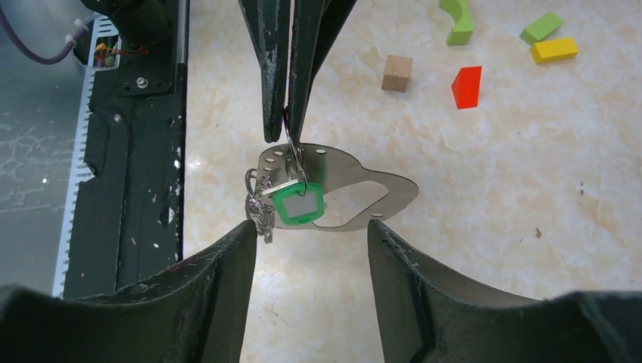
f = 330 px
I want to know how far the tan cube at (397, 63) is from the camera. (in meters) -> approx. 0.39 m
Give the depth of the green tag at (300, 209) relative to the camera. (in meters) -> approx. 0.14 m
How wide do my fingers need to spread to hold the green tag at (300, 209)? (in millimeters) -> approx. 20 mm
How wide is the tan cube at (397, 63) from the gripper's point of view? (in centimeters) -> approx. 3 cm
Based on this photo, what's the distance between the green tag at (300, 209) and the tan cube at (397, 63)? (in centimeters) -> approx. 31 cm
